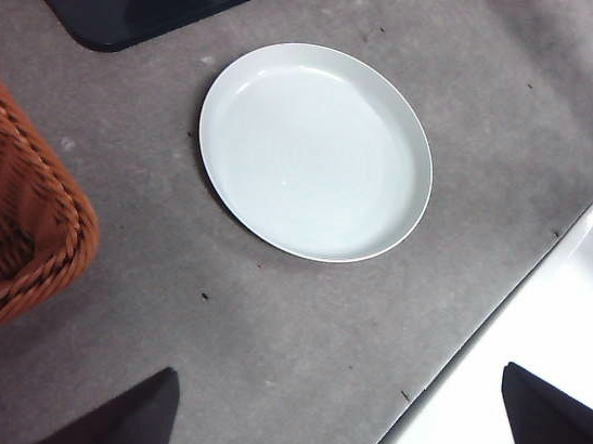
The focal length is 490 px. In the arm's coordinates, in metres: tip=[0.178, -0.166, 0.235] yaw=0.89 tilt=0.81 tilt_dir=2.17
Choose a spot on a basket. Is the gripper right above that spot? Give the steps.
Basket: pixel (25, 217)
Going straight down, the gripper lands at: (245, 438)
Offset right in the picture ≈ -0.141 m
Offset up in the picture ≈ 0.116 m
Picture right, in the arm's axes = (cos(yaw), sin(yaw)) = (cos(0.89), sin(0.89)) = (0.629, 0.777)
Picture up, in the arm's axes = (-sin(yaw), cos(yaw)) = (-0.777, 0.629)
Move = offset right * picture right + offset up * picture up = -0.141 * (0.629, 0.777) + 0.116 * (-0.777, 0.629) = (-0.179, -0.037) m
Goal = tip + move = (0.178, -0.166) + (-0.179, -0.037) = (-0.001, -0.203) m
Distance to move = sqrt((-0.179)^2 + (-0.037)^2) = 0.183 m
Lined up (within 0.02 m)? 0.183 >= 0.02, so no
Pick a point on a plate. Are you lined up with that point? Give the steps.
Plate: pixel (314, 153)
Going straight down, the gripper lands at: (245, 438)
Offset right in the picture ≈ 0.035 m
Offset up in the picture ≈ 0.215 m
Picture right, in the arm's axes = (cos(yaw), sin(yaw)) = (cos(0.89), sin(0.89)) = (0.629, 0.777)
Picture up, in the arm's axes = (-sin(yaw), cos(yaw)) = (-0.777, 0.629)
Move = offset right * picture right + offset up * picture up = 0.035 * (0.629, 0.777) + 0.215 * (-0.777, 0.629) = (-0.145, 0.162) m
Goal = tip + move = (0.178, -0.166) + (-0.145, 0.162) = (0.033, -0.004) m
Distance to move = sqrt((-0.145)^2 + 0.162^2) = 0.217 m
Lined up (within 0.02 m)? 0.217 >= 0.02, so no
